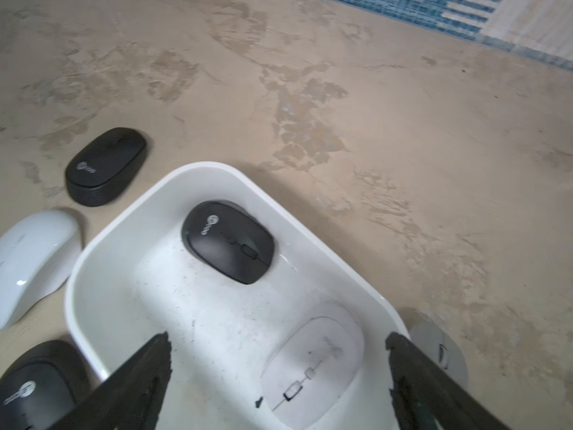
In this image, the depth of the boxed white mouse at <309, 364> is roughly 0.202 m.
The spot at pixel <418, 46> is at a depth of 0.398 m.
The distance from the boxed white mouse at <309, 364> to the storage box at <207, 166> is 0.184 m.
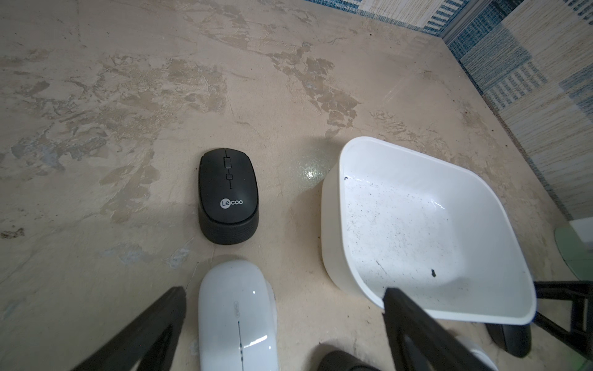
In this image, the depth of the glossy white mouse at <237, 317> is roughly 0.156 m.
The spot at pixel <261, 107> is at a depth of 0.287 m.
The distance from the glossy white mouse at <237, 317> to the spot at pixel <185, 130> is 0.188 m.
